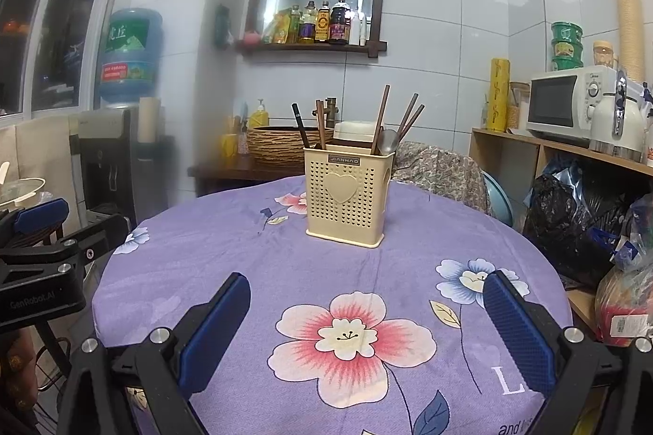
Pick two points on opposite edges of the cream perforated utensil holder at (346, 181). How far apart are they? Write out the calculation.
Physical size: about 13.4 cm
Edge pixels: (306, 190), (385, 200)
Size in pixels = sqrt((385 - 306)^2 + (200 - 190)^2) = 80 px
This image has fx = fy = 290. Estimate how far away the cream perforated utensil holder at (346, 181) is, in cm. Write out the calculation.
Depth = focal length * physical size / size in pixels = 290 * 13.4 / 80 = 48.6 cm
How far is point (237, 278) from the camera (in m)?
0.096
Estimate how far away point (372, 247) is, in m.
0.477
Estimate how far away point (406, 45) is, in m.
1.350
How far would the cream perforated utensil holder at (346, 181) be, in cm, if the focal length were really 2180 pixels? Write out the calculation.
Depth = focal length * physical size / size in pixels = 2180 * 13.4 / 80 = 365.1 cm
